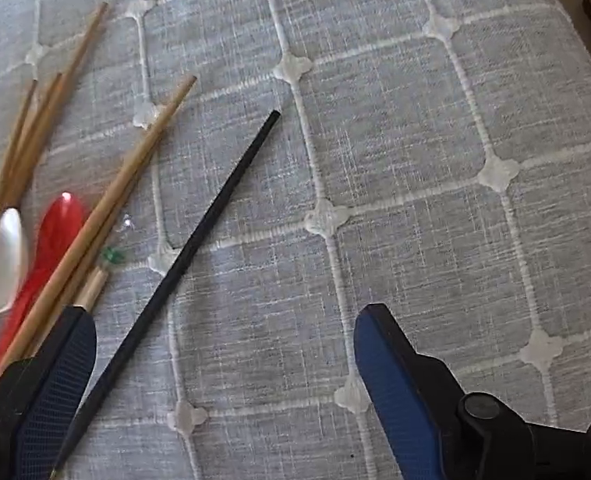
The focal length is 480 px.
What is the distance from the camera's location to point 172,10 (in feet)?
0.728

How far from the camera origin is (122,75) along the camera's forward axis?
8.75 inches

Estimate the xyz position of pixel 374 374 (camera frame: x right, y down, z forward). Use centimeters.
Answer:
(1.8, 3.0, 10.4)

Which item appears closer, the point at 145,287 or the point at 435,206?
the point at 435,206

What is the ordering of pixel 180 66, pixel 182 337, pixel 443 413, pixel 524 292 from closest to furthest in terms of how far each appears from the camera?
pixel 443 413
pixel 524 292
pixel 182 337
pixel 180 66

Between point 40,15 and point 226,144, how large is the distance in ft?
0.537

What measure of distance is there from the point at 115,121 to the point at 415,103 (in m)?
0.142

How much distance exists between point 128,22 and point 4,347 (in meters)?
0.183

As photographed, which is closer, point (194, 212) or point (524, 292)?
point (524, 292)

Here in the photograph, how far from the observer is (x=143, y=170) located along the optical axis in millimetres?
211

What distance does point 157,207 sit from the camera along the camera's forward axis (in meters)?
0.206

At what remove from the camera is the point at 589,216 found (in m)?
0.165

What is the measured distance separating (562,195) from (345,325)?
99 millimetres

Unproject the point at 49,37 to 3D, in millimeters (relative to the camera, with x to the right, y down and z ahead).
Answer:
(-143, -118, 238)

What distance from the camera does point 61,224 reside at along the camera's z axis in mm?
207

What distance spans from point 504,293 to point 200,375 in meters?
0.123

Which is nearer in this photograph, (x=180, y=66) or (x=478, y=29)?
(x=478, y=29)

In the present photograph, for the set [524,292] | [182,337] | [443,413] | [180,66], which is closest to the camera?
[443,413]

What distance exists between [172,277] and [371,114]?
0.350ft

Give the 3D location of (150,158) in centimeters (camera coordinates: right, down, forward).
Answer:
(-6.6, -3.7, 21.1)

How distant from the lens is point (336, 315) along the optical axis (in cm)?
18.2

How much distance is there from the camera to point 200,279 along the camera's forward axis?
7.72 inches

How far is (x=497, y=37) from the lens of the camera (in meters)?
0.183
